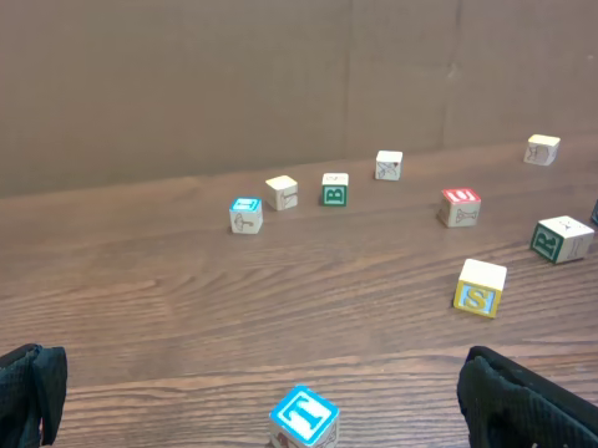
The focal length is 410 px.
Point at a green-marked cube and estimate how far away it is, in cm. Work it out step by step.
Pixel: (334, 179)
Edge pixels: (335, 173), (335, 205)
Size in the image = 205 − 173 = 32 px
True size ≈ 4.0 cm
Depth = focal length × true size / size in the image = 410 × 4.0 / 32 = 51.2 cm
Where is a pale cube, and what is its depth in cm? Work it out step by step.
Pixel: (459, 210)
Edge pixels: (459, 188), (459, 225)
Size in the image = 225 − 188 = 37 px
True size ≈ 4.0 cm
Depth = focal length × true size / size in the image = 410 × 4.0 / 37 = 44.3 cm
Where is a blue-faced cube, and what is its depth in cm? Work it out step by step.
Pixel: (303, 428)
Edge pixels: (270, 416), (338, 416)
Size in the image = 338 − 270 = 68 px
True size ≈ 3.8 cm
Depth = focal length × true size / size in the image = 410 × 3.8 / 68 = 22.9 cm
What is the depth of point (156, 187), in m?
0.607
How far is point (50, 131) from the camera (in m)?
0.625
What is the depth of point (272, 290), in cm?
37.4
